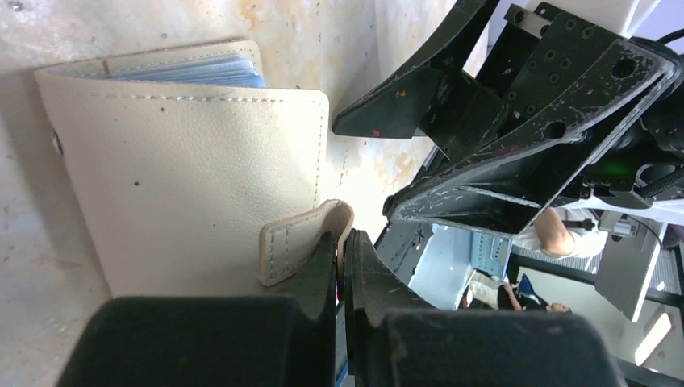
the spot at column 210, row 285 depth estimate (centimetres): 10.5
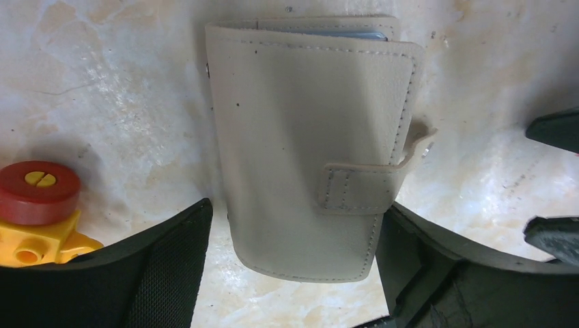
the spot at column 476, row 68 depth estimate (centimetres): 13.9
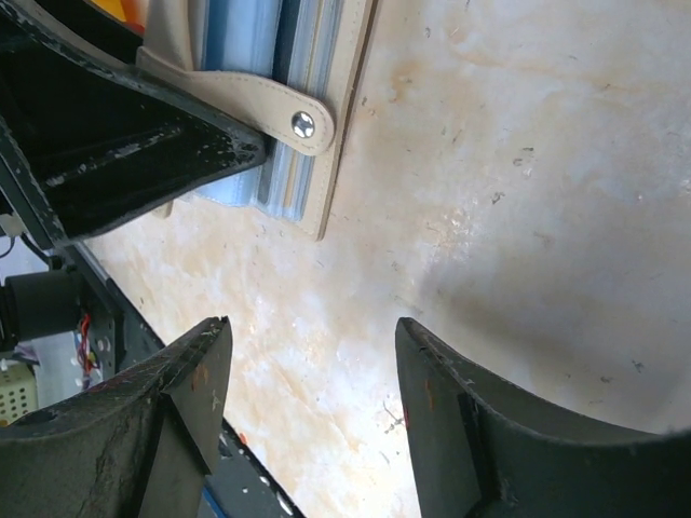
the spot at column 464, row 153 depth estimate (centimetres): 14.1
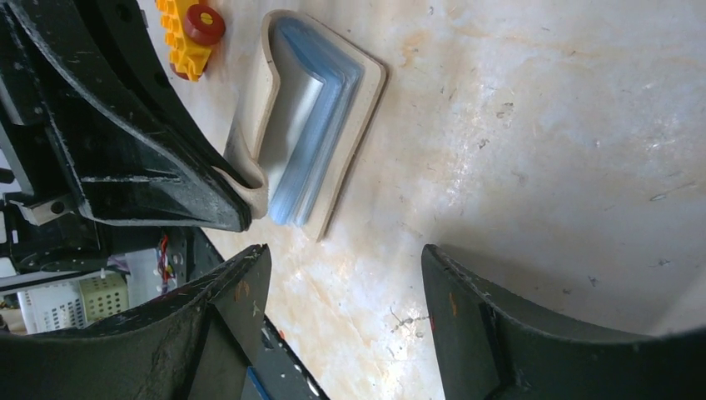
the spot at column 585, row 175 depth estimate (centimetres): 10.4
